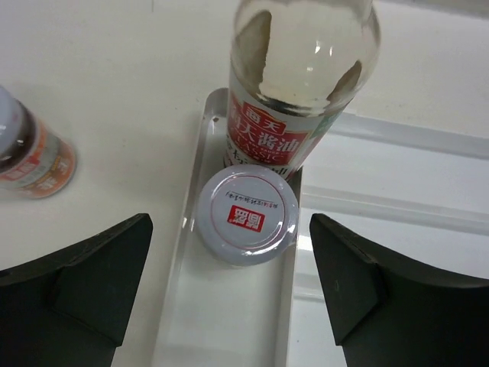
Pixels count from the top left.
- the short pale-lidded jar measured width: 2.4 inches
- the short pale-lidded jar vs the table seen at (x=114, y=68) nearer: the short pale-lidded jar
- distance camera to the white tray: 9.6 inches
